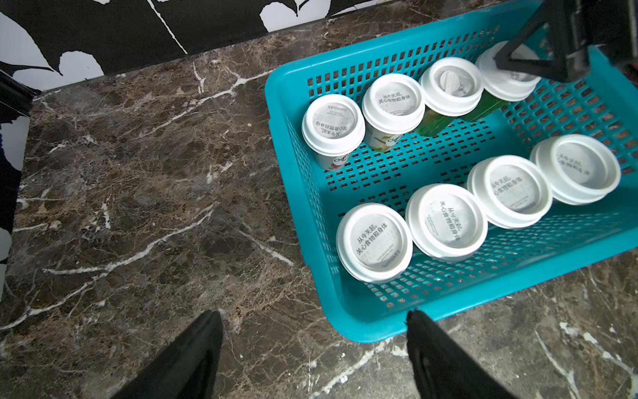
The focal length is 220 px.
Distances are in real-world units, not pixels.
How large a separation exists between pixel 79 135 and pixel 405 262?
1.644 ft

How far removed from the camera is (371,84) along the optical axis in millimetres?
287

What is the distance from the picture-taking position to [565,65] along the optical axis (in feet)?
0.59

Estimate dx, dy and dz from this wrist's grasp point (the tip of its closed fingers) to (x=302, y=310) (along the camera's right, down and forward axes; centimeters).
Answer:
(-1.2, 7.9, 16.9)

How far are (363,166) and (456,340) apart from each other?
21.9cm

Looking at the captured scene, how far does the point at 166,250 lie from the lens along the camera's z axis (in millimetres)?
293

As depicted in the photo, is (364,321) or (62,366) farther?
(62,366)

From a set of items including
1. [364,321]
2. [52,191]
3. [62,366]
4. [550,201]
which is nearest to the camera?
[364,321]

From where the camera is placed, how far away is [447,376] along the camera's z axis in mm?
67

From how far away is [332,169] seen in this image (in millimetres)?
307

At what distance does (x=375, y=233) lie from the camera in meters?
0.22

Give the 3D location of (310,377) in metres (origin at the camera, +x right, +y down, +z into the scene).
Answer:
(-0.003, 0.187, 0.242)

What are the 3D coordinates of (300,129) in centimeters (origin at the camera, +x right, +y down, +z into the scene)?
(-1.7, -7.9, 29.4)

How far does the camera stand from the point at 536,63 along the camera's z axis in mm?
208

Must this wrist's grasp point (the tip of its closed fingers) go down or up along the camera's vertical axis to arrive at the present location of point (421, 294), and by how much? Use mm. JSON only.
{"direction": "down", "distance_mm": 27}

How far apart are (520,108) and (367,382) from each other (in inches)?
14.82

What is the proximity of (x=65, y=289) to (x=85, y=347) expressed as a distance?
7.6 centimetres

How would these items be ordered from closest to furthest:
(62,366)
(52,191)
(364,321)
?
(364,321), (62,366), (52,191)

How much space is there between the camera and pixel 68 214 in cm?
31.3

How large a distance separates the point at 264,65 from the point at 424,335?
0.42m

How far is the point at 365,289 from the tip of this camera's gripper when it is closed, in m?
0.14

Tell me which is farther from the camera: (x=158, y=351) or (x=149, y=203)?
(x=149, y=203)

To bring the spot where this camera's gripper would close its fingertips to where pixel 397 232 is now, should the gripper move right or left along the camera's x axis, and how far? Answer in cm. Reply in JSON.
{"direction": "right", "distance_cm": 8.0}

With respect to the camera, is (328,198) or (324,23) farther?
(324,23)

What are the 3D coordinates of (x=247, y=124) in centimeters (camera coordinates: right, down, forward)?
(-10.2, -10.1, 35.0)

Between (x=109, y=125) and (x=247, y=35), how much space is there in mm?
283

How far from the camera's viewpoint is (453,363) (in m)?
0.07
